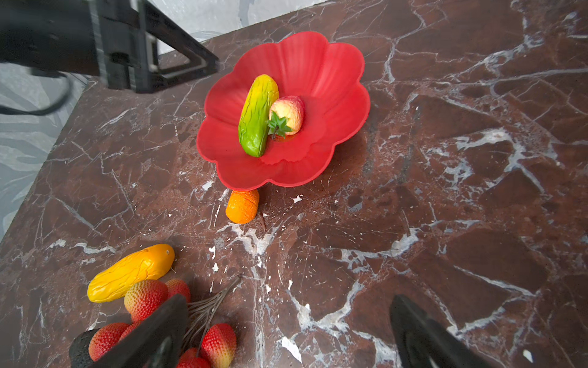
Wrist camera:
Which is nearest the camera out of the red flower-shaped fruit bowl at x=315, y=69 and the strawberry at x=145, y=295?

The strawberry

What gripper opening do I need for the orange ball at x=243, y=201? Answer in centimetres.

4 centimetres

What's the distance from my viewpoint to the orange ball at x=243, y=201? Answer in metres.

0.26 metres

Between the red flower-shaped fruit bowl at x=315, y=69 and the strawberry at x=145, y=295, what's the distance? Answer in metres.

0.36 metres

